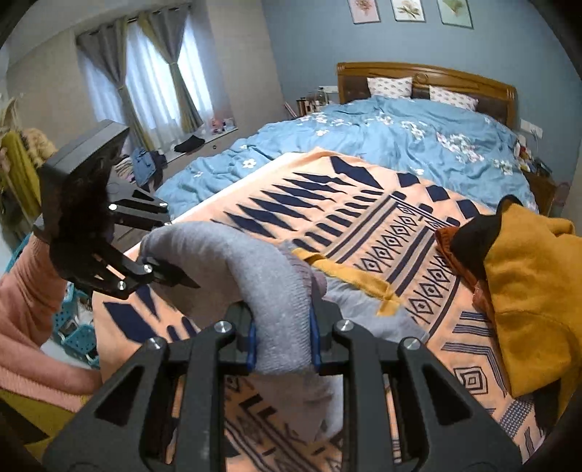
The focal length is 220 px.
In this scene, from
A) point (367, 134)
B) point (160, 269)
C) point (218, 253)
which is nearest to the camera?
point (218, 253)

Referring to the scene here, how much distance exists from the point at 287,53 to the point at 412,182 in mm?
2656

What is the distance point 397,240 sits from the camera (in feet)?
1.131

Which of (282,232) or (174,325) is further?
(282,232)

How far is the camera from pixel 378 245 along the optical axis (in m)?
0.347

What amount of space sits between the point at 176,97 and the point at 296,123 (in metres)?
1.669

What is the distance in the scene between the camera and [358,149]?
2.840 feet

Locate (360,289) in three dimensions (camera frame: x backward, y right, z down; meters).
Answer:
(-0.291, 0.109, 0.087)

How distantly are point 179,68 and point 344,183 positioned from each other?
8.452ft

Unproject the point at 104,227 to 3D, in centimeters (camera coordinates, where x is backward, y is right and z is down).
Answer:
(-15.6, -16.1, -0.1)

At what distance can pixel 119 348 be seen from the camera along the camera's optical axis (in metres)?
0.271

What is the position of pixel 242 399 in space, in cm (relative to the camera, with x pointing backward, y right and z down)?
(-20.4, -4.7, 20.4)

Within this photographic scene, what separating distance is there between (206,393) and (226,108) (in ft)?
8.994

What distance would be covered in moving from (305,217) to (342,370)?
0.381 m

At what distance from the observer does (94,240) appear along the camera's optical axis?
14.3 centimetres

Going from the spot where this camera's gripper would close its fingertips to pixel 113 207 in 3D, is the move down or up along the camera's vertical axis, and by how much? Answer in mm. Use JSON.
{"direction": "up", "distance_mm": 55}

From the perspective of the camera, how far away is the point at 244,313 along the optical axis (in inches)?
3.51

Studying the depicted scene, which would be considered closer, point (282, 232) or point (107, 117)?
point (282, 232)

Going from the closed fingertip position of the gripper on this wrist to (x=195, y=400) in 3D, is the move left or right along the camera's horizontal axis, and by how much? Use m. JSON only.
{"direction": "left", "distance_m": 0.025}

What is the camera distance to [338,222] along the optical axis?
409 mm

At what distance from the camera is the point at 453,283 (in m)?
0.257

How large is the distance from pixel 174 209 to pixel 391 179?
846 millimetres

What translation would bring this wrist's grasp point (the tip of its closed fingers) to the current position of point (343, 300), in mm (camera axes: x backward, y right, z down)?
(-147, 79, 60)

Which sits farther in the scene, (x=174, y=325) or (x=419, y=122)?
(x=419, y=122)

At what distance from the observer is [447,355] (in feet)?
0.607

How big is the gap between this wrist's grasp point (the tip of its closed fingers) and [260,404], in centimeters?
18.3

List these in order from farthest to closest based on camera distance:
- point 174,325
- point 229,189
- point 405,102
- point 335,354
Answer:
point 405,102 → point 229,189 → point 174,325 → point 335,354
